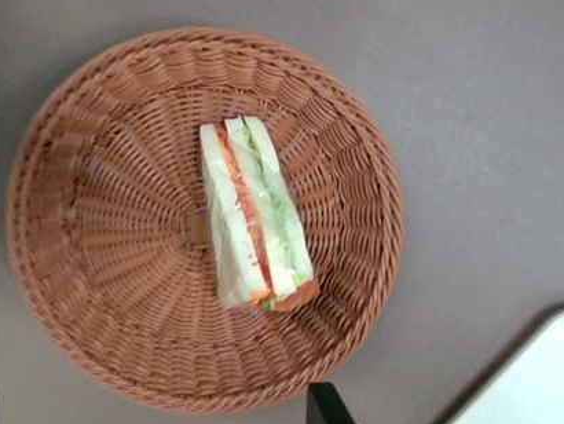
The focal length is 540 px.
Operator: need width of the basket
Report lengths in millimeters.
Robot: Probably around 288 millimetres.
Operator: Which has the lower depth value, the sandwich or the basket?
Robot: It's the sandwich.
